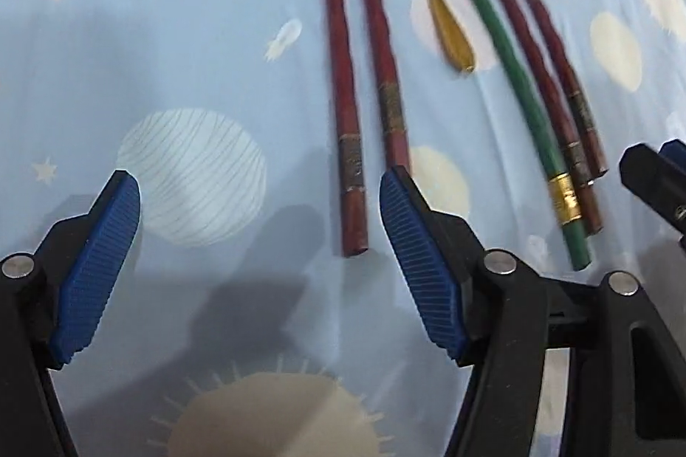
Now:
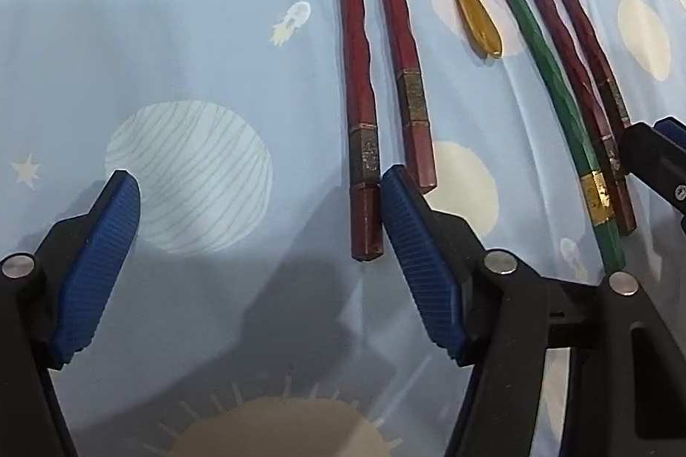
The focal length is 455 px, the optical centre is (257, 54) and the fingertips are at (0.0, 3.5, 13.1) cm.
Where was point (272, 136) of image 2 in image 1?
[266, 142]
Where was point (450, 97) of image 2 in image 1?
[426, 107]
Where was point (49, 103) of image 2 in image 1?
[64, 111]
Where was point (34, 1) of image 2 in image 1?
[48, 17]
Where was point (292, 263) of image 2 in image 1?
[284, 256]
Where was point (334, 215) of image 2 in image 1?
[322, 214]
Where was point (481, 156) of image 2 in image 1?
[454, 161]
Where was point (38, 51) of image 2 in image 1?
[53, 63]
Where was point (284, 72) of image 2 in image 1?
[277, 85]
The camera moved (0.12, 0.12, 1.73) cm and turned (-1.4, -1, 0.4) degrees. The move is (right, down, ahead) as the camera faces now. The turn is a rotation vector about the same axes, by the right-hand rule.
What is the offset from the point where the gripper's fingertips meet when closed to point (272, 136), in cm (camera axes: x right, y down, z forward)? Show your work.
In image 1: (266, 142)
Lens distortion: small
Corrected for the turn = (266, 142) rotated by (1.4, 1, -0.4) degrees = (274, 130)
Shift in y = 130 - 136 = -6 px, too small to triangulate
Depth ≈ 13.3 cm
Right of the camera = (x - centre x) * depth / focal length = (272 - 257) * 13.3 / 455 = 0.4 cm
Down from the camera = (y - centre y) * depth / focal length = (136 - 54) * 13.3 / 455 = 2.4 cm
Offset = (right, down, depth) - fingertips = (0.4, 2.4, 13.3) - (0.0, 3.5, 13.1) = (0.4, -1.1, 0.2) cm
Would the fingertips close on that exact spot? maybe
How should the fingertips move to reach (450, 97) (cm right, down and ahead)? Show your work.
In image 1: (426, 107)
Lens distortion: too large to triangulate
Depth ≈ 14.3 cm
Right of the camera ≈ 6.5 cm
Down from the camera ≈ 1.5 cm
Offset = (right, down, depth) - fingertips = (6.5, 1.5, 14.3) - (0.0, 3.5, 13.1) = (6.5, -2.0, 1.2) cm
Would the fingertips close on that exact spot? no
